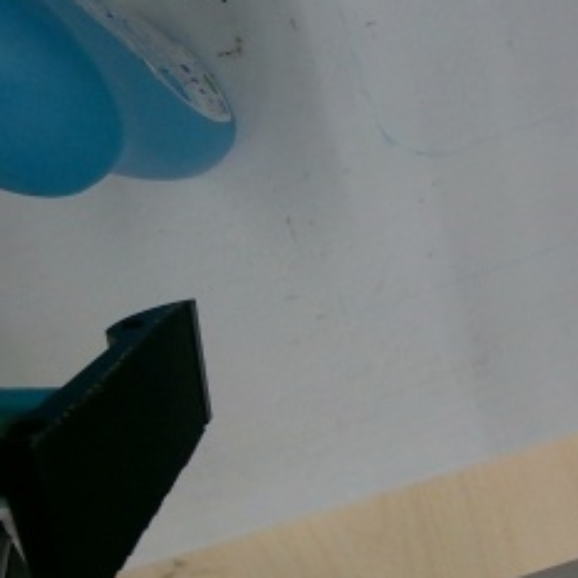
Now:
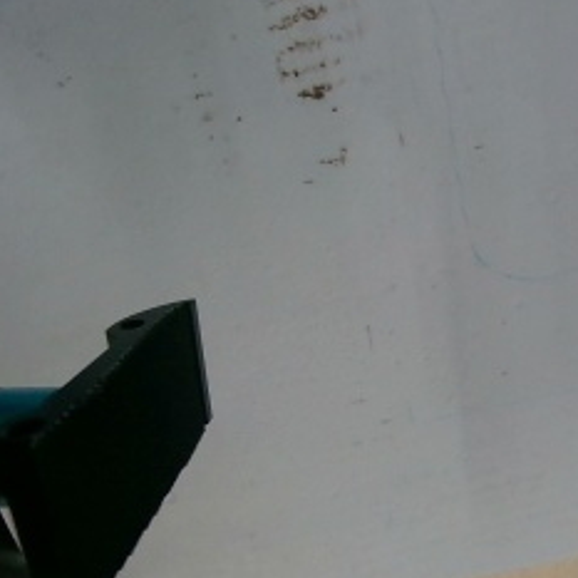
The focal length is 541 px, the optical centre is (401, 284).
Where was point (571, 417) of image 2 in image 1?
[505, 296]
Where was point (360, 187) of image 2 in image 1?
[261, 76]
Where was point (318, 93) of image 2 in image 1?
out of view
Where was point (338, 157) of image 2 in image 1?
[234, 48]
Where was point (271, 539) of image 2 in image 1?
[225, 451]
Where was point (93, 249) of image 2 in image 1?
hidden
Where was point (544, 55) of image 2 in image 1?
out of view
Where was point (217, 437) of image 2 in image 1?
hidden
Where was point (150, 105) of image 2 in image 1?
hidden
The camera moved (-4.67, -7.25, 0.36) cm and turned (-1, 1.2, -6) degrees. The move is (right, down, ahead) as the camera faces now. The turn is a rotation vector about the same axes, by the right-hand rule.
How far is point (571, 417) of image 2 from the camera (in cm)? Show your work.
Same point in image 1: (505, 296)
Lens distortion: small
Without the rotation = (505, 296) rotated by (1, -1.2, 6) degrees = (492, 297)
Parallax in y = 297 − 417 = -120 px
Pixels from centre = 297 − 284 = 13 px
Depth = (focal length × move down − pixels from centre × move ahead) ÷ parallax = (541 × (-7.25) − 13 × 0.36) ÷ (-120) = (-3922.25 − 4.68) ÷ (-120) = -3926.93 ÷ (-120) = 32.7 cm
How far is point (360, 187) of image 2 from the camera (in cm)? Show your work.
Same point in image 1: (261, 76)
Lens distortion: small
Without the rotation = (261, 76) rotated by (1, -1.2, 6) degrees = (271, 50)
Parallax in y = 50 − 187 = -137 px
Pixels from centre = 50 − 284 = -234 px
Depth = (focal length × move down − pixels from centre × move ahead) ÷ parallax = (541 × (-7.25) − (-234) × 0.36) ÷ (-137) = (-3922.25 − (-84.24)) ÷ (-137) = -3838.01 ÷ (-137) = 28.0 cm
